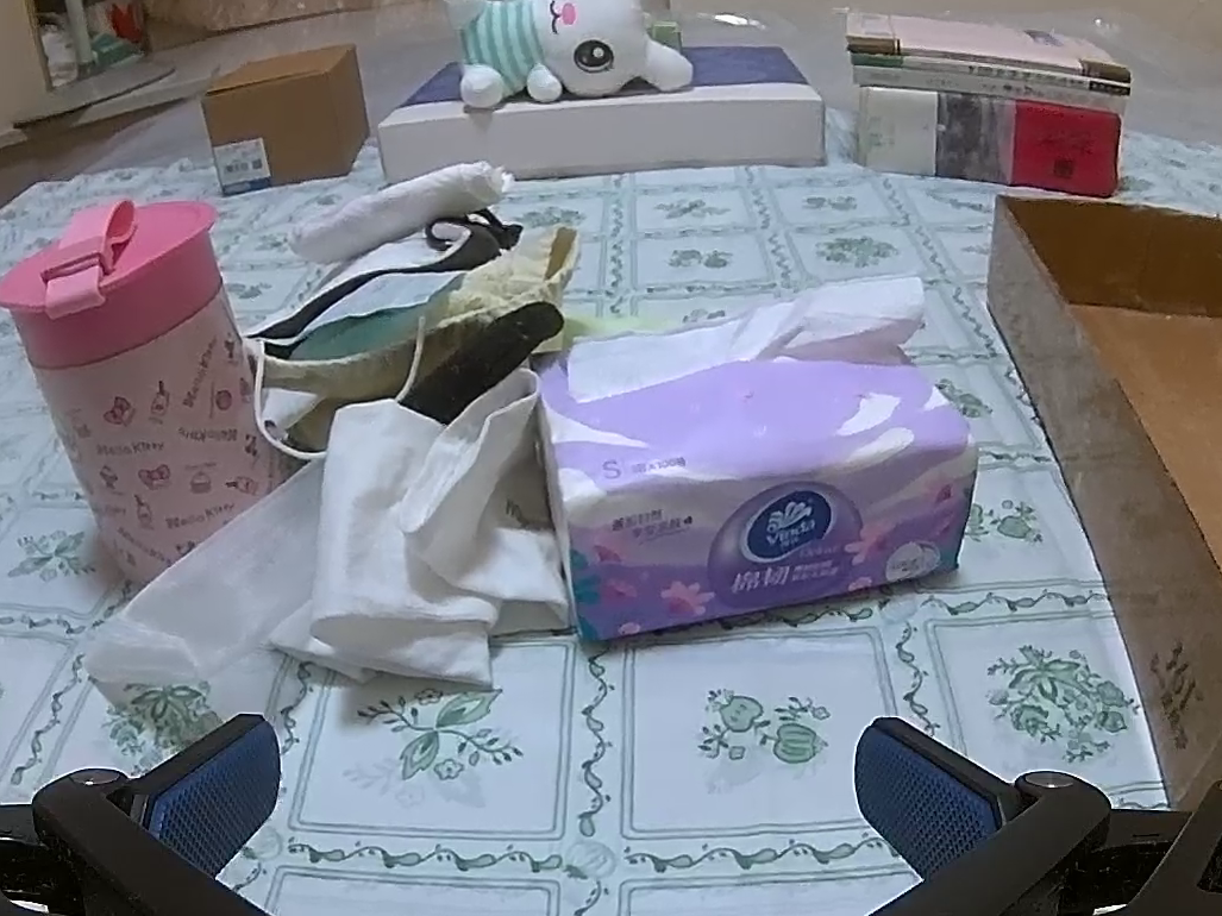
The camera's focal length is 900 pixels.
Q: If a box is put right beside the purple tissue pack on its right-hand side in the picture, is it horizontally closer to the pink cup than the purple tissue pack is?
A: no
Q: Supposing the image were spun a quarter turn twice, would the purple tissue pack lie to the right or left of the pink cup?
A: left
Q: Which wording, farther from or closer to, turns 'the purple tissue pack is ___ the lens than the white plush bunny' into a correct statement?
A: closer to
